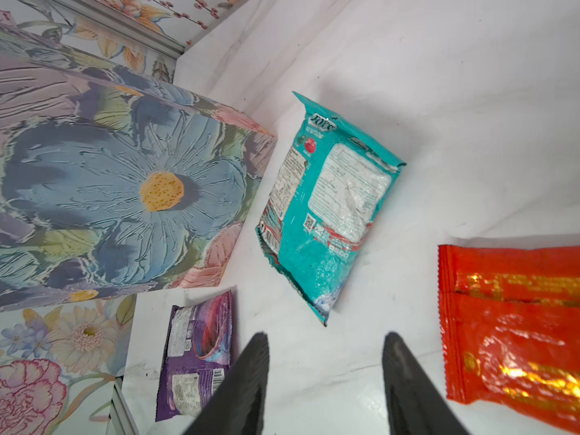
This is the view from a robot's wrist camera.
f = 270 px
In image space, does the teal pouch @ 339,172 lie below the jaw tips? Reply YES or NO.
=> NO
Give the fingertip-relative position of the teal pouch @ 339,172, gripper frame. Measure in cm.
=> Right: 1.6 cm, up: 0.5 cm, forward: 13.3 cm
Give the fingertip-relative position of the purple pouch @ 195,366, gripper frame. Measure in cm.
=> Left: 15.2 cm, down: 24.1 cm, forward: 14.8 cm
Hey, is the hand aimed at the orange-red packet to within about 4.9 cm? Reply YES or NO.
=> NO
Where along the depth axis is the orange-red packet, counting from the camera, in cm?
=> About 12.6 cm
